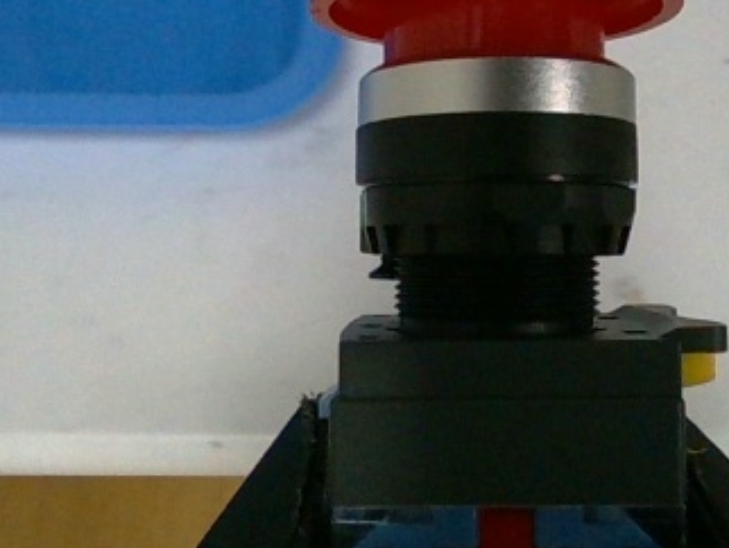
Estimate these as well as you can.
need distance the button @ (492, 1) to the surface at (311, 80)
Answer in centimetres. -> 23.3 cm
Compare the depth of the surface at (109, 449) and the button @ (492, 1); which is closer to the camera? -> the button @ (492, 1)
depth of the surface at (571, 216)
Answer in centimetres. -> 7.9 cm
